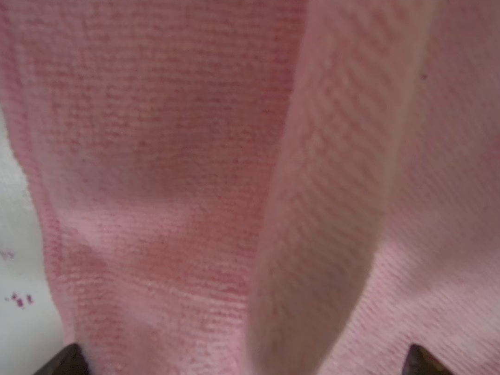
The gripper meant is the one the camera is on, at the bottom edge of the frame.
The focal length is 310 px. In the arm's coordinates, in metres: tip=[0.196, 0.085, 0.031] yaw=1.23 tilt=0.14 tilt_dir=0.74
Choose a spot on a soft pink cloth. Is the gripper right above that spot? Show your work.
Soft pink cloth: at (158, 108)
Spot straight below the gripper: (237, 357)
Error right in the image ≈ -0.017 m
Error up in the image ≈ 0.070 m
Image right, in the arm's axes = (cos(yaw), sin(yaw)) = (cos(1.23), sin(1.23)) = (0.334, 0.942)
Image up, in the arm's axes = (-sin(yaw), cos(yaw)) = (-0.942, 0.334)
Move = error right · image right + error up · image up = -0.017 · (0.334, 0.942) + 0.070 · (-0.942, 0.334) = (-0.072, 0.007) m
Goal = tip + move = (0.196, 0.085) + (-0.072, 0.007) = (0.124, 0.092) m
Distance to move = √((-0.072)² + 0.007²) = 0.072 m
Lined up (within 0.02 m)? 0.072 ≥ 0.02, so no
